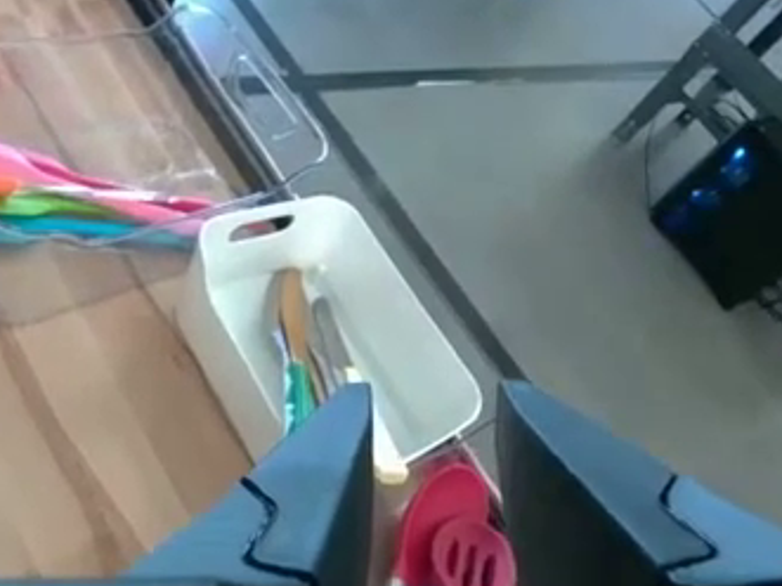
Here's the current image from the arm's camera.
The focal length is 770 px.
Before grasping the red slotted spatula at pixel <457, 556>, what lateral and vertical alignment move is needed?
right: 38 mm, then down: 260 mm
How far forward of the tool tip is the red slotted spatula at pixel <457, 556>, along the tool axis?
~286 mm
